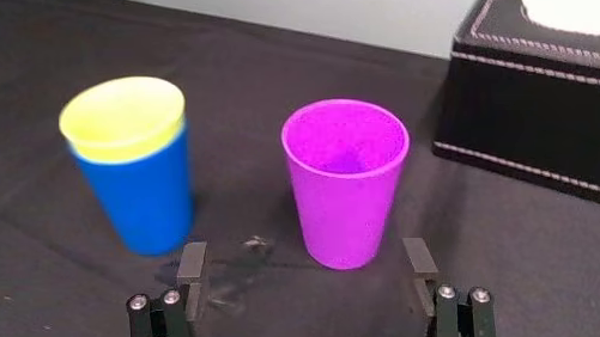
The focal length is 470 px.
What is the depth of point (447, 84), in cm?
30.8
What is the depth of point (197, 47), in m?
0.512
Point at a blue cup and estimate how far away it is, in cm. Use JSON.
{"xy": [144, 194], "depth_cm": 24.7}
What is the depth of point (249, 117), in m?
0.398
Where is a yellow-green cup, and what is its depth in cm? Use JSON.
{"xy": [122, 117], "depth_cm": 28.2}
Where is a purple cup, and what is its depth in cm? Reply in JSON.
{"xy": [344, 177], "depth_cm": 21.6}
